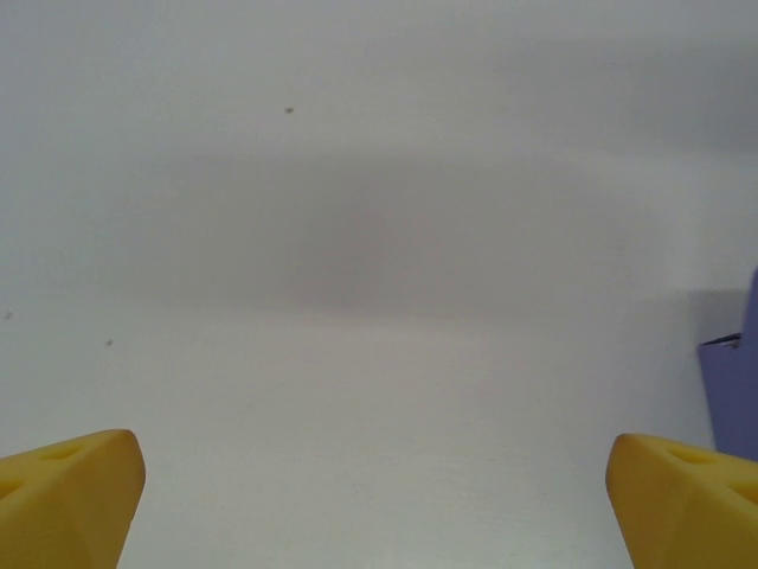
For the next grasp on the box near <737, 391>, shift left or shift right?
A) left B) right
B)

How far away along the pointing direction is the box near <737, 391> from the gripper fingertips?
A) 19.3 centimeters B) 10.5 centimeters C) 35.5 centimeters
B)

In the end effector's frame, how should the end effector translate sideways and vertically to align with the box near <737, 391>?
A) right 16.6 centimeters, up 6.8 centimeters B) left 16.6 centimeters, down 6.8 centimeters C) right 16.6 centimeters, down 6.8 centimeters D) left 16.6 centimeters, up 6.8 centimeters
C)

